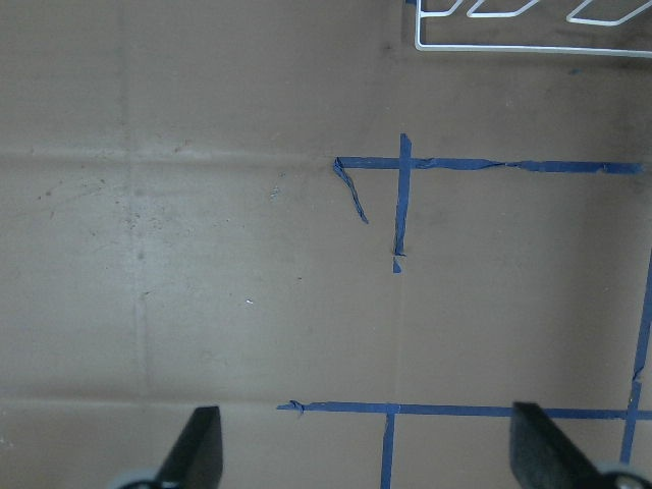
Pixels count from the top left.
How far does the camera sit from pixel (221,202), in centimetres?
43.9 cm
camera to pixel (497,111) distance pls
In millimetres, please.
421 mm
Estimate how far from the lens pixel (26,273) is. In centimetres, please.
45.4 cm
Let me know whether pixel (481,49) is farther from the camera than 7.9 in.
yes
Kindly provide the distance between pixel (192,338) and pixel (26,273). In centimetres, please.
16.9 cm
